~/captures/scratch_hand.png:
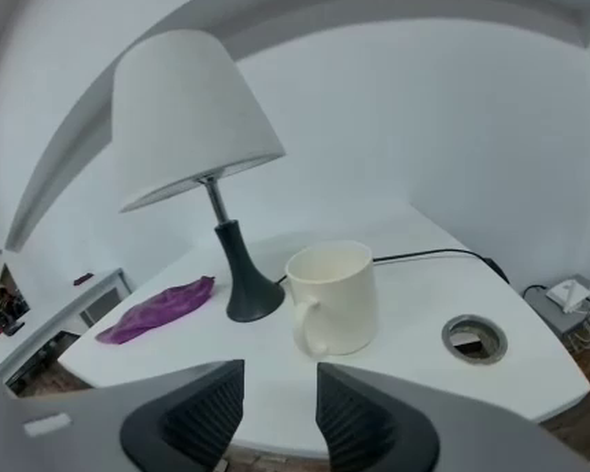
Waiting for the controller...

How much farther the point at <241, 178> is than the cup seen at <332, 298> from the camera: 0.473 metres.
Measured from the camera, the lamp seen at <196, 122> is 0.162 metres away.
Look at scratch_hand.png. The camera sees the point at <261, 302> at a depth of 0.276 metres.
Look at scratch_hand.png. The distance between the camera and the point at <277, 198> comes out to 0.637 metres.
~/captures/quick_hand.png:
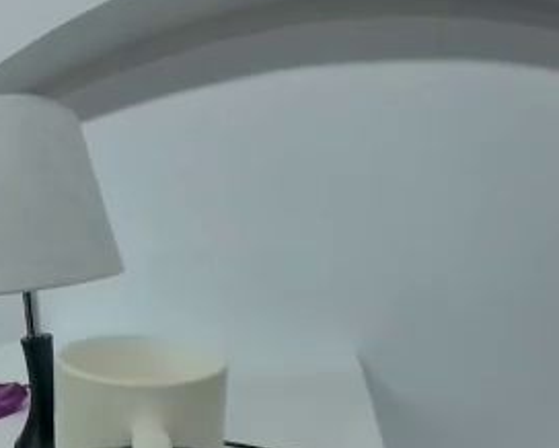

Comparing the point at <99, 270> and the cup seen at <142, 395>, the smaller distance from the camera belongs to the cup seen at <142, 395>.
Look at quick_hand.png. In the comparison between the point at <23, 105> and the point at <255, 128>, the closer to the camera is the point at <23, 105>.
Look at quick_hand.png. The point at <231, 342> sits 0.588 metres from the camera.
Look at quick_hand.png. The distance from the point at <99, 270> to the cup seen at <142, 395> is 0.160 metres.
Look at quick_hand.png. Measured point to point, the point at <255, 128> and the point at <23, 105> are 0.449 metres apart.
